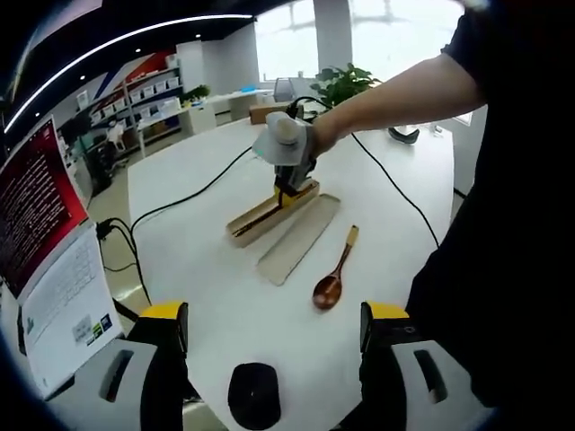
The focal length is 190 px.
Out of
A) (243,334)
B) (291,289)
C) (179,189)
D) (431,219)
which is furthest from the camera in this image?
(179,189)

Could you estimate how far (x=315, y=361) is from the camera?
0.192m

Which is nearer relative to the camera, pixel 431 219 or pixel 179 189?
pixel 431 219

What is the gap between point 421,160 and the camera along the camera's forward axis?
0.589 metres

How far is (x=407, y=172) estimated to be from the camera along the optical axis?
510 millimetres

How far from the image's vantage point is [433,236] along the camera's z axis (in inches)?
12.55

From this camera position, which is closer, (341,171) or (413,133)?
(341,171)

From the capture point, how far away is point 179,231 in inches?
15.09

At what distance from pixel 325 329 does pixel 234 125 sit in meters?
1.084

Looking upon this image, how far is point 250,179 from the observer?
51.6cm

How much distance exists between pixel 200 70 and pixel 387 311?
4.938 meters

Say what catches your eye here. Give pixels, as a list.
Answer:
- mouse (252,395)
- laptop (50,269)

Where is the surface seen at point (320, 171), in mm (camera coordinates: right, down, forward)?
(110, -134, 525)

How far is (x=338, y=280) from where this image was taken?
0.268 m

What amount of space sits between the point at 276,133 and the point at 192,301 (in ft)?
0.932

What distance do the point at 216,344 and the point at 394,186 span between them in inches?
21.42

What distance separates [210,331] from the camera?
22.8 cm

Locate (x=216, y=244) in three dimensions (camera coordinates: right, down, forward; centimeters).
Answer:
(-12.5, 5.2, 35.1)
